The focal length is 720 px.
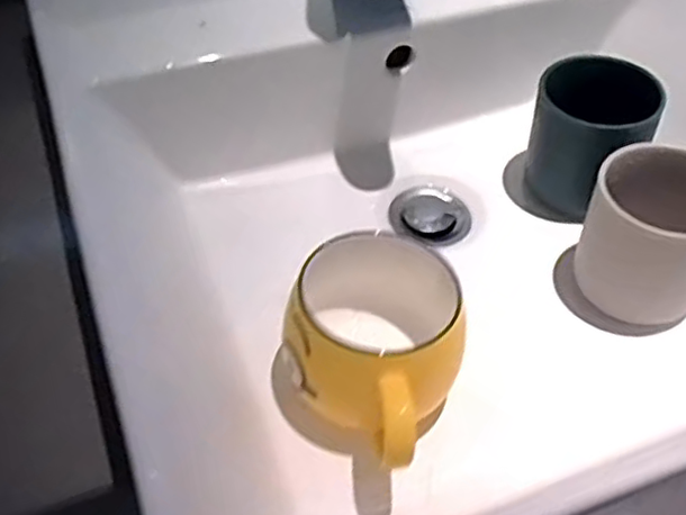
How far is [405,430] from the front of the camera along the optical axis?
34.1 cm

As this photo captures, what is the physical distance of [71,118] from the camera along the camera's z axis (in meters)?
0.43

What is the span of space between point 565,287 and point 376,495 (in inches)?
7.86

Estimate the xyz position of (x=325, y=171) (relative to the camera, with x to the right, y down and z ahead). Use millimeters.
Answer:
(-14, -67, 559)

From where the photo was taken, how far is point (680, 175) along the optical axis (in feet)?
1.46

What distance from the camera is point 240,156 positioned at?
21.68 inches

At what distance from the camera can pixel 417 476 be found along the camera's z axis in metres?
0.40

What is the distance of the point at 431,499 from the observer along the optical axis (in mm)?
391

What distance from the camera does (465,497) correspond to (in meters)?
0.40

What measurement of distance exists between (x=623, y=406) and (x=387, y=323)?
0.16 meters

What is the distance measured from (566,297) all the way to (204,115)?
28.0 cm

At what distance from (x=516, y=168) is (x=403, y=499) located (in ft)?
0.96

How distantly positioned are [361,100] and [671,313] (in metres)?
0.26

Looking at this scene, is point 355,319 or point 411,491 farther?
point 355,319

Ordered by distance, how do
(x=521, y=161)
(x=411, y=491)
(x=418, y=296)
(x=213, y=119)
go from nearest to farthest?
1. (x=411, y=491)
2. (x=418, y=296)
3. (x=213, y=119)
4. (x=521, y=161)

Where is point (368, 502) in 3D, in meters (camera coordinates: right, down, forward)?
(0.013, 0.130, 0.383)

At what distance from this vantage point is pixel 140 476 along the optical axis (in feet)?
0.94

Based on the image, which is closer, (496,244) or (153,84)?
(153,84)

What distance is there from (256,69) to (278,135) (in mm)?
68

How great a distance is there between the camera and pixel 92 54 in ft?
1.52

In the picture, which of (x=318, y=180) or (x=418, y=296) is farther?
(x=318, y=180)

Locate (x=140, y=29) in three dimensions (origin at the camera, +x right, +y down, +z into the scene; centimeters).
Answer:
(-13.6, -15.3, 48.5)

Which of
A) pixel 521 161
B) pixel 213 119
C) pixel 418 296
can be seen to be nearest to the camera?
pixel 418 296
